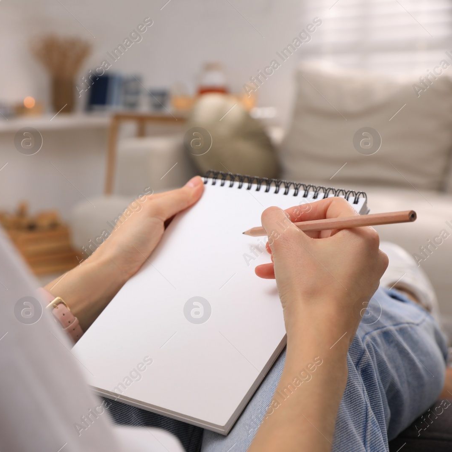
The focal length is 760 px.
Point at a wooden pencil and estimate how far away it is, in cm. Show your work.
Position in the image: (347, 222)
Opposite edges: (244, 231), (416, 215)
Size in the image = sqrt((416 - 244)^2 + (231 - 215)^2) = 173 px
Physical size: about 12.6 cm
Distance from the camera = focal length * physical size / size in the image = 760 * 12.6 / 173 = 55.4 cm
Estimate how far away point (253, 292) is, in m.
0.62
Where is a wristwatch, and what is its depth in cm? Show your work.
Position in the image: (65, 318)
Opposite edges: (53, 299), (79, 338)
Size in the image = sqrt((79 - 53)^2 + (338 - 299)^2) = 47 px
Physical size: about 4.0 cm
Distance from the camera = focal length * physical size / size in the image = 760 * 4.0 / 47 = 64.7 cm
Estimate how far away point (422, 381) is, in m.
0.64
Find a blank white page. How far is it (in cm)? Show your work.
Position in the image: (181, 343)
Opposite edges: (144, 406), (264, 187)
Size in the image = sqrt((264 - 144)^2 + (406 - 187)^2) = 250 px
Physical size: about 20.4 cm
Distance from the camera = focal length * physical size / size in the image = 760 * 20.4 / 250 = 62.0 cm
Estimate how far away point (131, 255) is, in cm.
69.1
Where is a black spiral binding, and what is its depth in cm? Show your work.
Position in the image: (280, 185)
Opposite edges: (204, 176), (367, 197)
Size in the image = sqrt((367 - 204)^2 + (197 - 176)^2) = 164 px
Physical size: about 15.0 cm
Distance from the camera = focal length * physical size / size in the image = 760 * 15.0 / 164 = 69.5 cm
